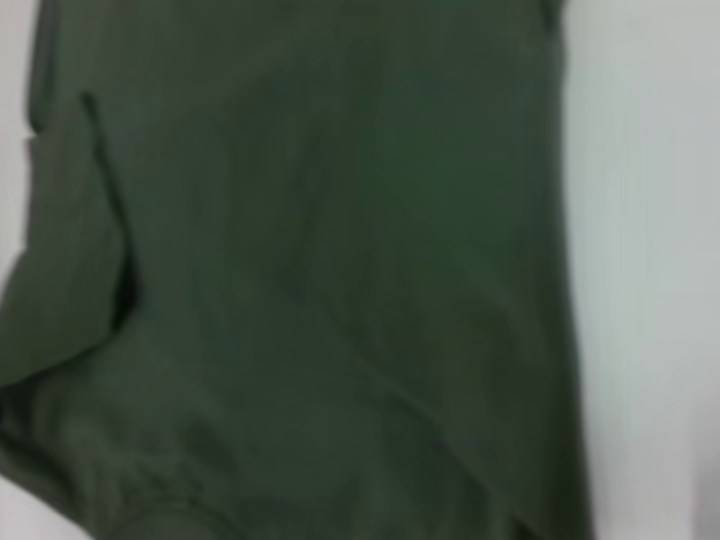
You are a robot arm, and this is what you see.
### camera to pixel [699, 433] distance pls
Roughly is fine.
about 21 cm

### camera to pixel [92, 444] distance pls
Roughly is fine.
about 47 cm

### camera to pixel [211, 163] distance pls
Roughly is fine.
about 41 cm

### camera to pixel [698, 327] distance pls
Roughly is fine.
about 21 cm

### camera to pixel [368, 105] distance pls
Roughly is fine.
about 31 cm

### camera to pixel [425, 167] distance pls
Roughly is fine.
about 29 cm

